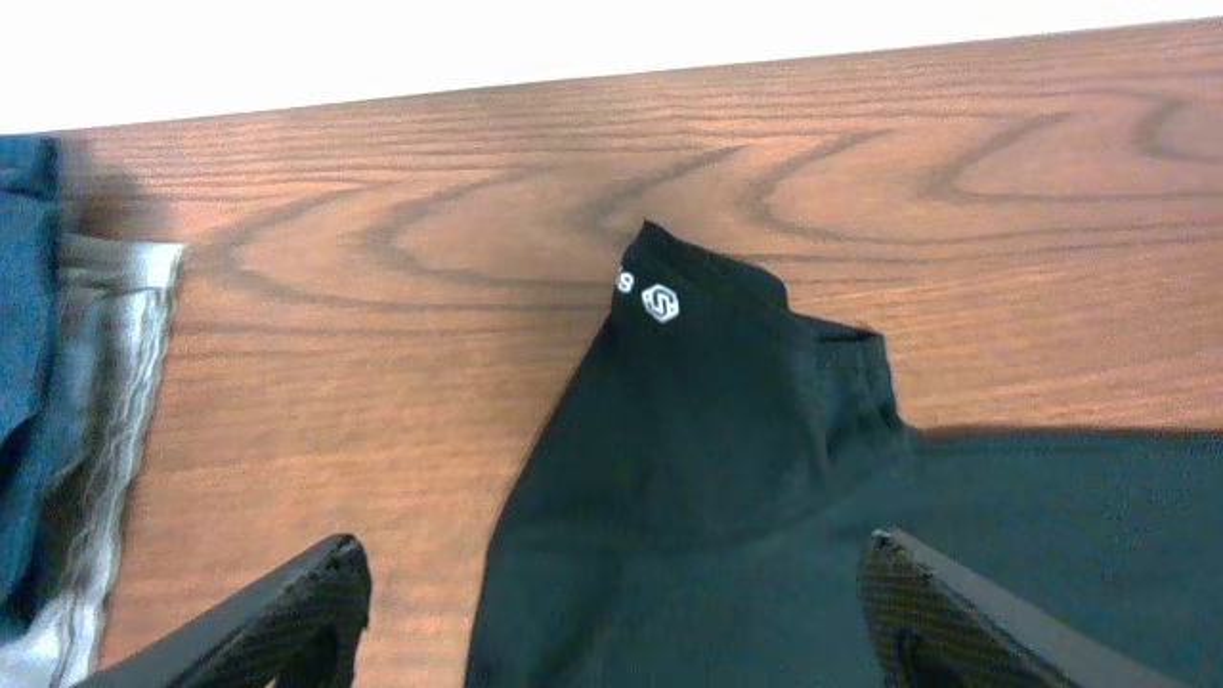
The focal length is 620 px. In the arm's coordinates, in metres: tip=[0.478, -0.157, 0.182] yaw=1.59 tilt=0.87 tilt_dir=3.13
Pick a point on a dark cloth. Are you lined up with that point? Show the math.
Dark cloth: at (729, 457)
Where the gripper would land if lowered straight down: (596, 598)
Gap right in the picture: about 0.059 m
Gap up in the picture: about 0.060 m
Picture right, in the arm's axes = (cos(yaw), sin(yaw)) = (cos(1.59), sin(1.59)) = (-0.019, 1.000)
Picture up, in the arm's axes = (-sin(yaw), cos(yaw)) = (-1.000, -0.019)
Move = gap right * picture right + gap up * picture up = 0.059 * (-0.019, 1.000) + 0.060 * (-1.000, -0.019) = (-0.061, 0.058) m
New position = tip + move = (0.478, -0.157) + (-0.061, 0.058) = (0.417, -0.099) m
Distance to move = sqrt((-0.061)^2 + 0.058^2) = 0.084 m
Lined up (within 0.02 m)? 0.084 >= 0.02, so no
